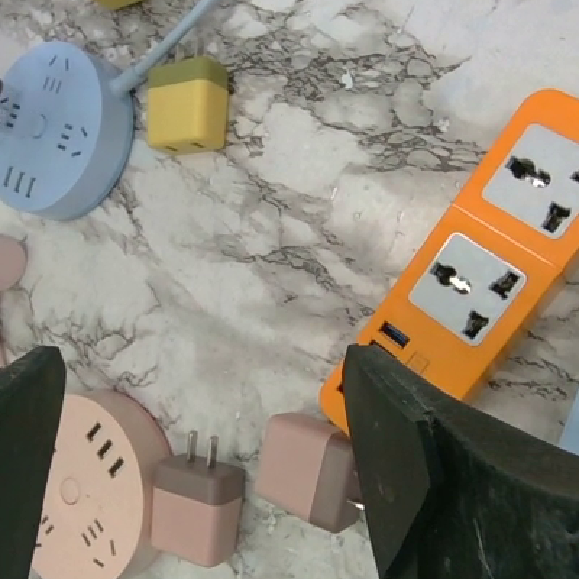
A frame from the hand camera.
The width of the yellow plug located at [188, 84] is 45 mm.
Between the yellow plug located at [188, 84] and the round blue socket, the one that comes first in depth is the yellow plug.
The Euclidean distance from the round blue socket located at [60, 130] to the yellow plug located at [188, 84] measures 99 mm.
